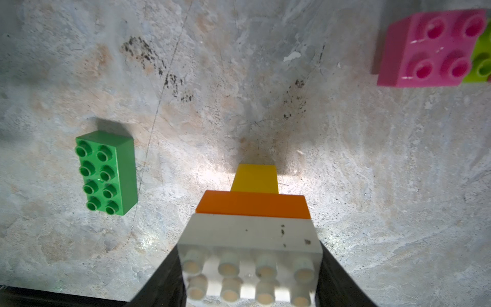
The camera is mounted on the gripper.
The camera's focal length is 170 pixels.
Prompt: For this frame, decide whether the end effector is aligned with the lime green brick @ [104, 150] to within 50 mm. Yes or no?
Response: no

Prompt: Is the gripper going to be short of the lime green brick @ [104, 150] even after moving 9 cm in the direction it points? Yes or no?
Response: no

